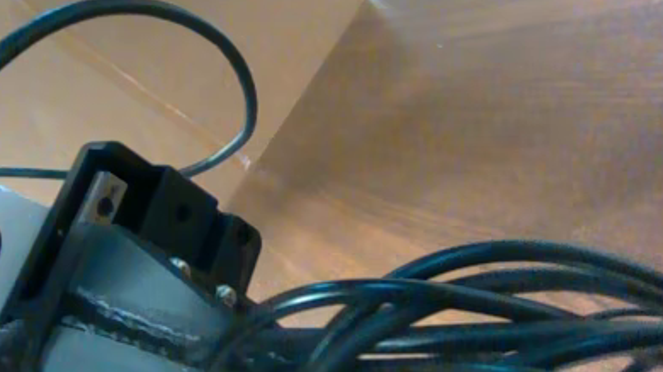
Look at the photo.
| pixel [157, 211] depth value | 17 centimetres. |
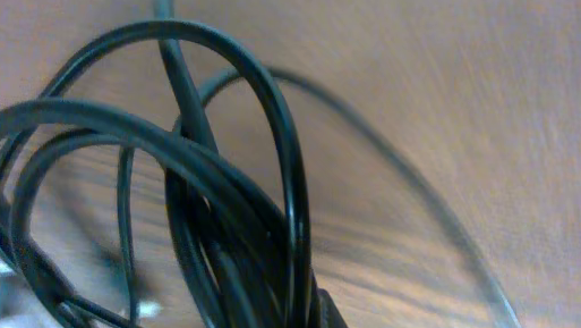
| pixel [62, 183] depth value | 21 centimetres. |
